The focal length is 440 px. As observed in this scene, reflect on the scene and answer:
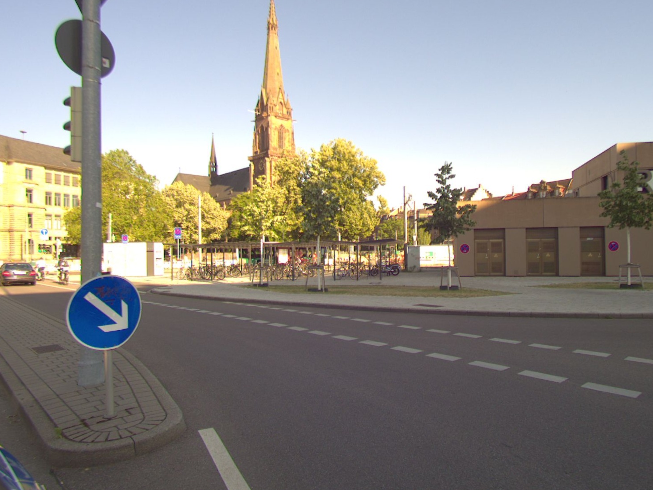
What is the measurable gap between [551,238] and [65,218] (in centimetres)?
7929

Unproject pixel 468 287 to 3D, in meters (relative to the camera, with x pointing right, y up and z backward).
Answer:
(7.21, -2.10, -22.04)

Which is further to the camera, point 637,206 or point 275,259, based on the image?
point 275,259

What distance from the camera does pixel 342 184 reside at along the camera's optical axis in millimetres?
74925

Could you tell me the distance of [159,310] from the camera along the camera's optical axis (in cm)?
1302

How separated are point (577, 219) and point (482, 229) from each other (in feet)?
17.6

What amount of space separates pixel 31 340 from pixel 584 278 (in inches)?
999

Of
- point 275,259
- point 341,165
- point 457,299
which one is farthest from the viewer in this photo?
point 341,165

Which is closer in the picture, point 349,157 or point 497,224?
point 497,224

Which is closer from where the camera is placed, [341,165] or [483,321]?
[483,321]

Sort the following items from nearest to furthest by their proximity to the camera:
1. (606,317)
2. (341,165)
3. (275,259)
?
(606,317), (275,259), (341,165)

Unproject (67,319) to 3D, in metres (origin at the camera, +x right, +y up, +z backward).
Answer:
(-6.25, -1.76, -11.21)

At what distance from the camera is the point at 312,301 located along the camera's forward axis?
47.6ft

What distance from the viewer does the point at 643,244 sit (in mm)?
23874

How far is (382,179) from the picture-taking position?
7212 centimetres

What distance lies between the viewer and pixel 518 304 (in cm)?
1297

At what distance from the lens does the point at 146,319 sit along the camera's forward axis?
1124 centimetres

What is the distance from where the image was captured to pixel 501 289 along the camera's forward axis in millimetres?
19930

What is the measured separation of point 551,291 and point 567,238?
9.47 metres

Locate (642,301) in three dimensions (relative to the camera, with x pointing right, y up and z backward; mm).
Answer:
(9525, -1655, -12732)

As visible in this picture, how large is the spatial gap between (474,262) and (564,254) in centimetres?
507

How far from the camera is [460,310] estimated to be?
36.7 ft

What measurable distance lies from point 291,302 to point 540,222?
59.3 ft
